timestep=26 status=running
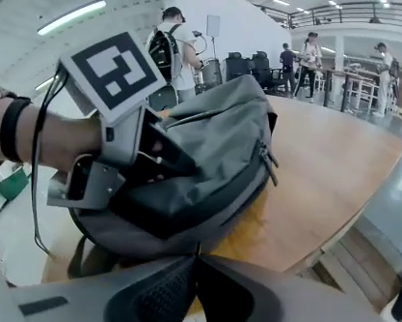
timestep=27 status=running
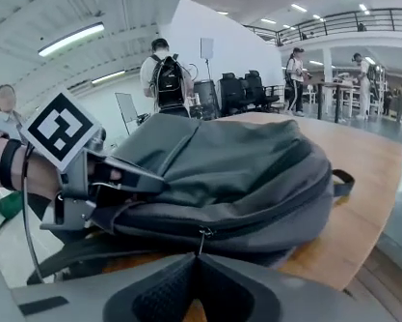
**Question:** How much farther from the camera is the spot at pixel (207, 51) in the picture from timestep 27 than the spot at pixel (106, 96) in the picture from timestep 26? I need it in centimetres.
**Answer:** 250.2

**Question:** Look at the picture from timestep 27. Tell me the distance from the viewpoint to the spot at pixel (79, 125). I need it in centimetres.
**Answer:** 13.1

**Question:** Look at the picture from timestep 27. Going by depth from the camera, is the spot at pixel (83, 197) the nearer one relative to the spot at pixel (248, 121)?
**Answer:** yes

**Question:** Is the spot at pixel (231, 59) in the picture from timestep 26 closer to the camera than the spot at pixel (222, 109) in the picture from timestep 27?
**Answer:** yes

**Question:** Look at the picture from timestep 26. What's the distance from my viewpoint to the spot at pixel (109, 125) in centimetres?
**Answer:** 11.3

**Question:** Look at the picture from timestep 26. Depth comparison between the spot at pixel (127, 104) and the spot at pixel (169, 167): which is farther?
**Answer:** spot at pixel (169, 167)

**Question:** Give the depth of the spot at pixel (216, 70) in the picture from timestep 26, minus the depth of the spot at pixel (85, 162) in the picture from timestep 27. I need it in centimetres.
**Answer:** 304.1

